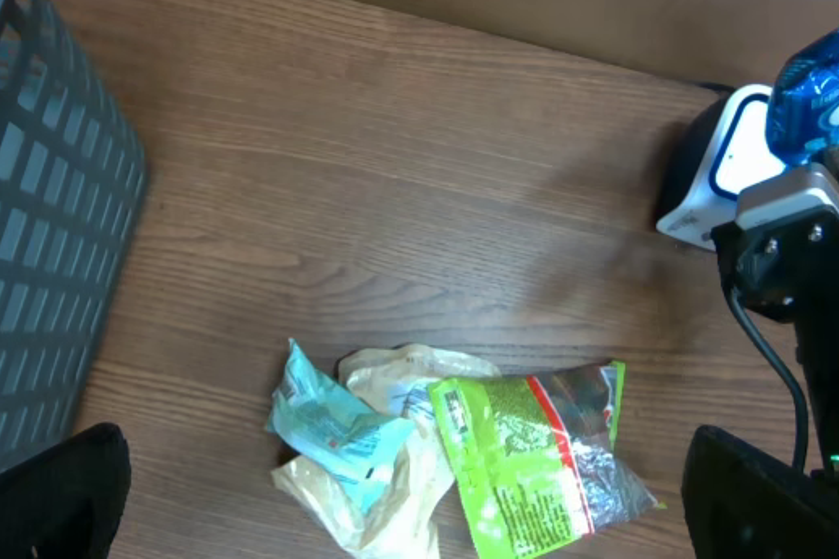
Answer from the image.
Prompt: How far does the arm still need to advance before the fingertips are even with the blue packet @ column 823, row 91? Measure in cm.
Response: 21.6 centimeters

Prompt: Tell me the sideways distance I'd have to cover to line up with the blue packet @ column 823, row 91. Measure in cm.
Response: right 22.3 centimeters

